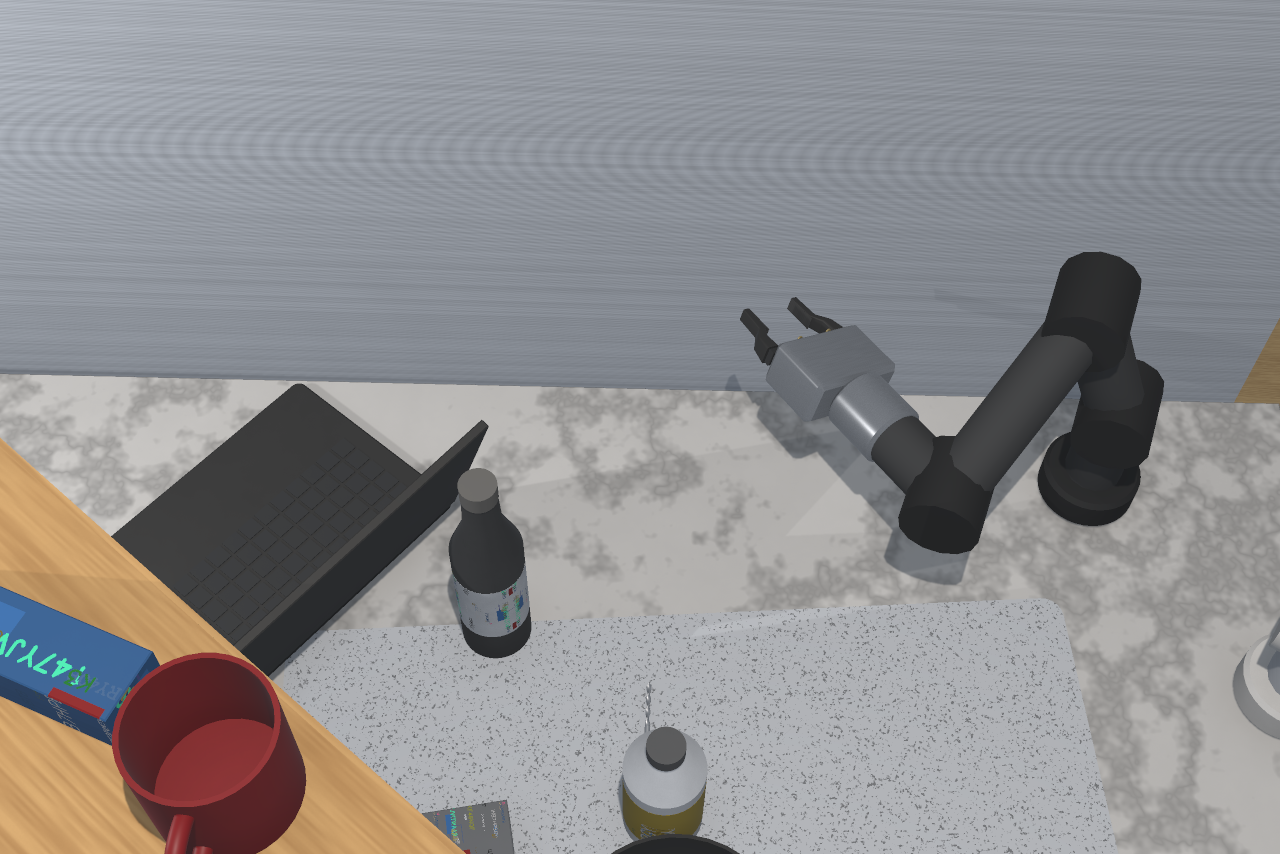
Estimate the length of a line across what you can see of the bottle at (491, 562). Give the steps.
True size: about 5.8 cm
Endpoints: (451, 567), (524, 559)
Size in pixels = sqrt((524 - 451)^2 + (567 - 559)^2) = 73 px
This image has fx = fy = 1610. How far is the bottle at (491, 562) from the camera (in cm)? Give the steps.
Depth = focal length * true size / size in pixels = 1610 * 5.8 / 73 = 127.9 cm
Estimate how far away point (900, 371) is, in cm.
166.1
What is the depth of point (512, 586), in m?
1.293
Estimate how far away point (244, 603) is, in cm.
139.6
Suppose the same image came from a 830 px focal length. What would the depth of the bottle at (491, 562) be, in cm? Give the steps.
Depth = focal length * true size / size in pixels = 830 * 5.8 / 73 = 65.9 cm
